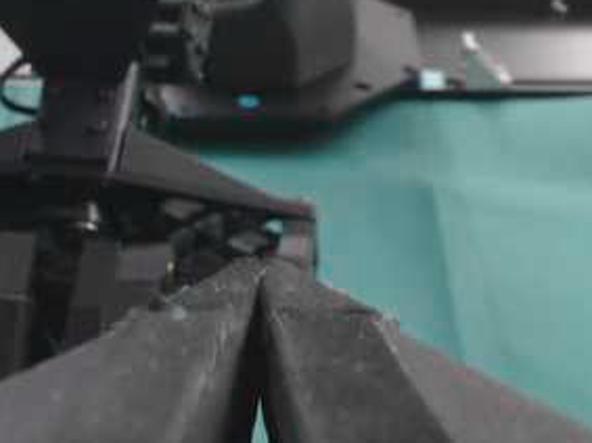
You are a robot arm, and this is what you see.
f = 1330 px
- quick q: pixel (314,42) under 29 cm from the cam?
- Nope
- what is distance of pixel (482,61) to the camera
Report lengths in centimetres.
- Roughly 72.3 cm.
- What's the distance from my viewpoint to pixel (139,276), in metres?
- 0.320 m.
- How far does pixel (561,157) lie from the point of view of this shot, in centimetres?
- Somewhere near 64.1 cm.
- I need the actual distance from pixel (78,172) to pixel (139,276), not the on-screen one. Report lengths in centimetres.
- About 3.7 cm apart.
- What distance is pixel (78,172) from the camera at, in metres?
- 0.339 m.
